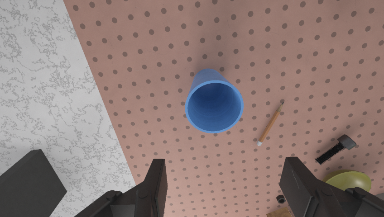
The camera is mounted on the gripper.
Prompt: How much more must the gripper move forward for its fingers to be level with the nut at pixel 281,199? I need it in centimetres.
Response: 19.5 cm

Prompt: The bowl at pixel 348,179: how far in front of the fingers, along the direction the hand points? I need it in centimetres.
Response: 20.1 cm

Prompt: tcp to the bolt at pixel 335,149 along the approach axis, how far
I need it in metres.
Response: 0.189 m

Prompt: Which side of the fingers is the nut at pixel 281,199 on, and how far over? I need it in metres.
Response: 0.168 m to the right

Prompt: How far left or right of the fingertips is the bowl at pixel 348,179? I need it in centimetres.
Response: 29.8 cm to the right

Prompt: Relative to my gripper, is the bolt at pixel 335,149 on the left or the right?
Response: Right

